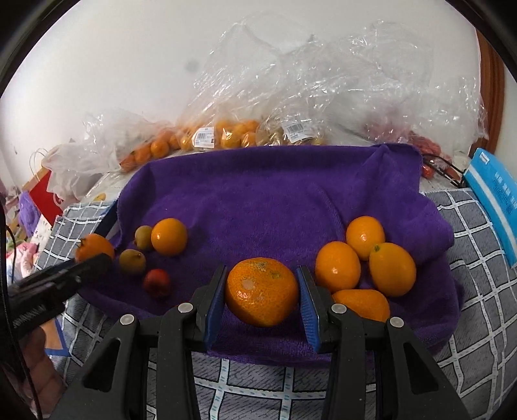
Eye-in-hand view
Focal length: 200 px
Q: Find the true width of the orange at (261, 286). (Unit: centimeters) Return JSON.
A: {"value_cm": 3.8}
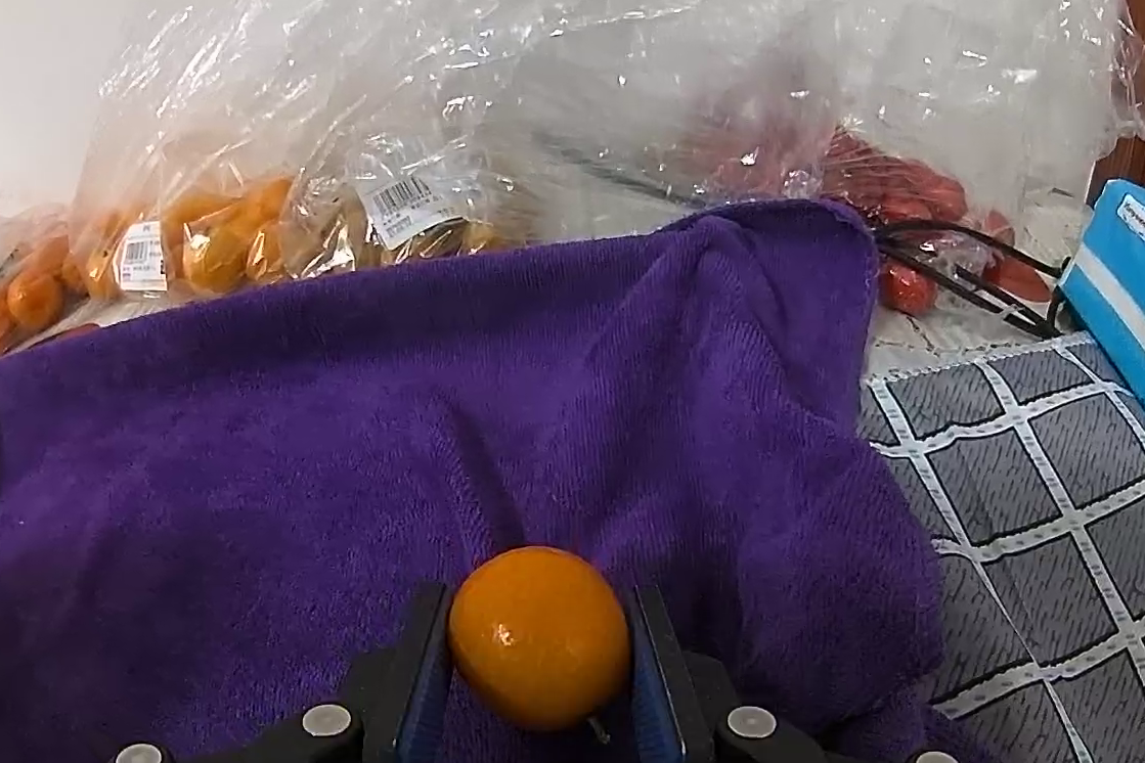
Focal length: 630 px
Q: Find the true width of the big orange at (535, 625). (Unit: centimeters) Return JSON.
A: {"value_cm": 2.9}
